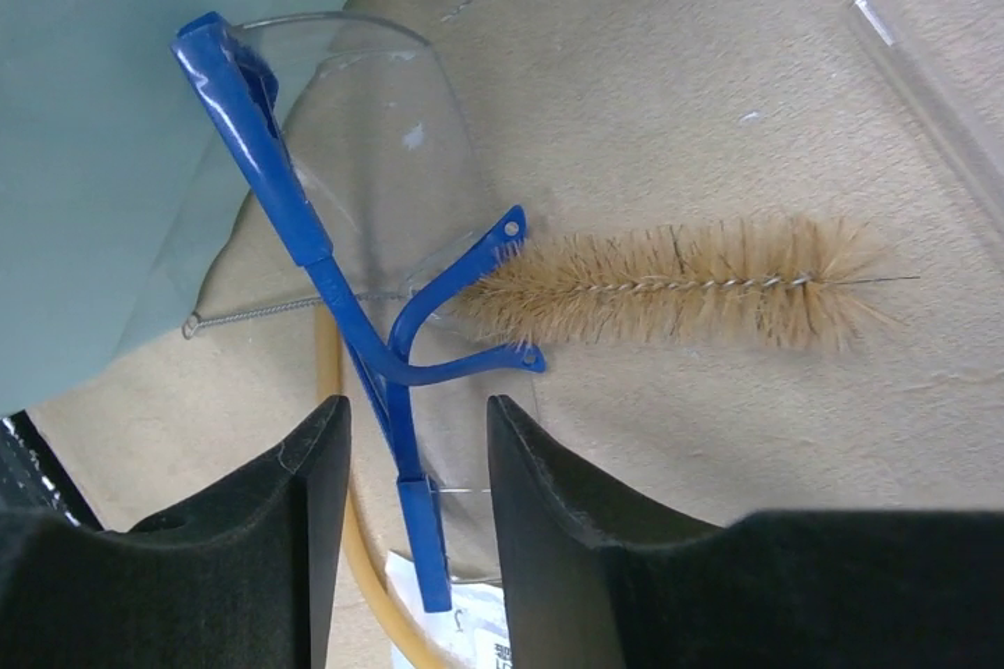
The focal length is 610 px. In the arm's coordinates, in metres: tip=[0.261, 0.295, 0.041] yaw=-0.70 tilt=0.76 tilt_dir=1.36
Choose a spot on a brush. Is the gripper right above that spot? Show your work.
Brush: at (750, 282)
Spot straight below the gripper: (417, 405)
Offset right in the picture ≈ 0.072 m
Offset up in the picture ≈ 0.031 m
Picture right, in the arm's axes = (cos(yaw), sin(yaw)) = (cos(-0.70), sin(-0.70)) = (0.765, -0.644)
Picture up, in the arm's axes = (-sin(yaw), cos(yaw)) = (0.644, 0.765)
Move = offset right × picture right + offset up × picture up = 0.072 × (0.765, -0.644) + 0.031 × (0.644, 0.765) = (0.075, -0.023) m
New position = tip + move = (0.261, 0.295) + (0.075, -0.023) = (0.336, 0.272) m
Distance to move = √(0.075² + (-0.023)²) = 0.078 m
Lined up (within 0.02 m)? 0.078 ≥ 0.02, so no
